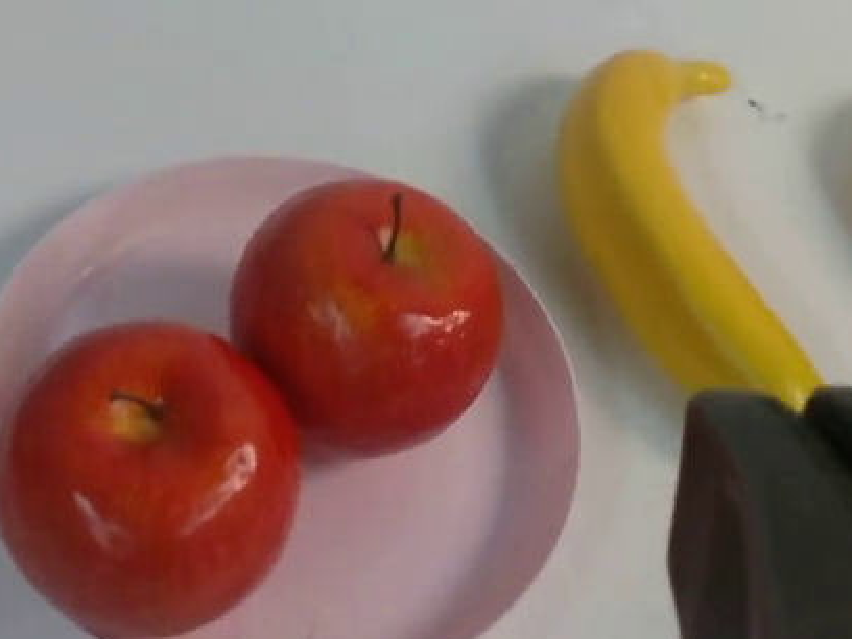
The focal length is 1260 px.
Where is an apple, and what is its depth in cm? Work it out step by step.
Position in the image: (149, 452)
Opposite edges: (46, 598), (248, 361)
Size in pixels = sqrt((248 - 46)**2 + (598 - 361)**2) = 311 px
True size ~ 7.5 cm
Distance = focal length * true size / size in pixels = 1260 * 7.5 / 311 = 30.4 cm
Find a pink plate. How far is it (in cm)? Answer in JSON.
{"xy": [418, 543], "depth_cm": 37.1}
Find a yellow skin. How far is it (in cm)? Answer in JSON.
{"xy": [692, 305], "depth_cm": 39.2}
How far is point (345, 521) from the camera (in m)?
0.373
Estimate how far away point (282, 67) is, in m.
0.487
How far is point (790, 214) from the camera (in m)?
0.469
